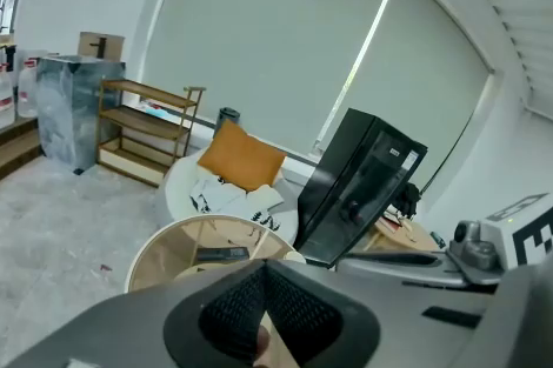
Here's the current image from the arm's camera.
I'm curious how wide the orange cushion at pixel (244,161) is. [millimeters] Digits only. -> 353
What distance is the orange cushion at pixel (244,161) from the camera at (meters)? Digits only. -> 1.227
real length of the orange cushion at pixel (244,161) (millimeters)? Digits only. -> 505
